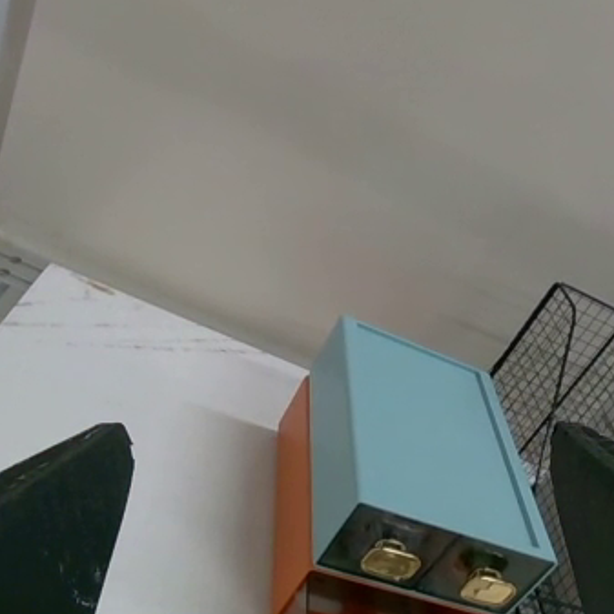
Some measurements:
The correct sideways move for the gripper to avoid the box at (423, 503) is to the left.
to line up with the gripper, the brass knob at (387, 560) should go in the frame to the left.
